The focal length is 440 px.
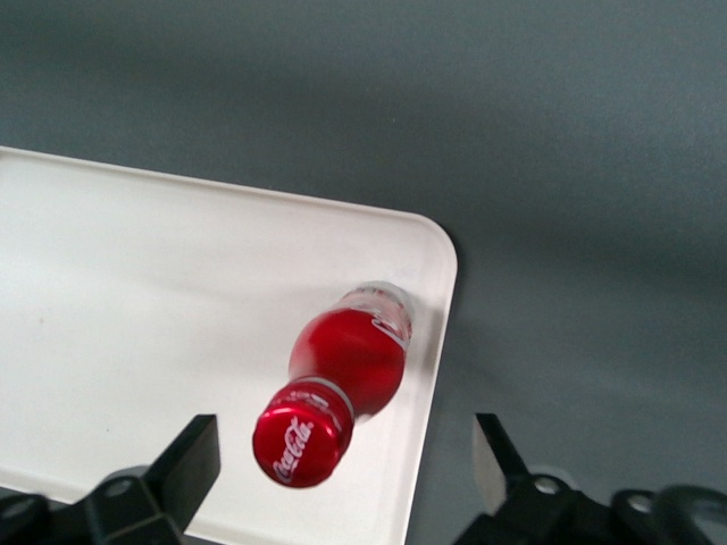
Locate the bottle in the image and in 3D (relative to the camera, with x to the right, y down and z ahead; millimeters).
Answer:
(341, 369), at (-11, 38, 172)

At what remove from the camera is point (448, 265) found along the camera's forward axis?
29.7 centimetres

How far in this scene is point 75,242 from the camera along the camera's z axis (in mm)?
326

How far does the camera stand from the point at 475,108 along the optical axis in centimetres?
28.7

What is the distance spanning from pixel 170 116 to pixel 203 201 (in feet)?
0.213

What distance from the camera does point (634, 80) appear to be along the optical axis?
0.275 m

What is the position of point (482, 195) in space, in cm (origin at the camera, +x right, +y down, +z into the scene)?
(7.6, -5.2, 29.3)

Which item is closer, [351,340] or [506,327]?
[351,340]

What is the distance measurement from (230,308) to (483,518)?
0.269m

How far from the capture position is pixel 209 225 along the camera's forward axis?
314mm

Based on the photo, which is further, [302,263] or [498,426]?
[302,263]

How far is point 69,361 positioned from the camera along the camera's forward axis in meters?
0.336

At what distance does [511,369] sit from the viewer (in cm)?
30.2

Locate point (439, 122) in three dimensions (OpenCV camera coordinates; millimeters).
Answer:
(47, -100, 290)

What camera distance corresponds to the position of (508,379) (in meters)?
0.303

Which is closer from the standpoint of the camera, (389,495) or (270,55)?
(270,55)

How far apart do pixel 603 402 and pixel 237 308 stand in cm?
26.5

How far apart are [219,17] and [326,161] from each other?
124 mm
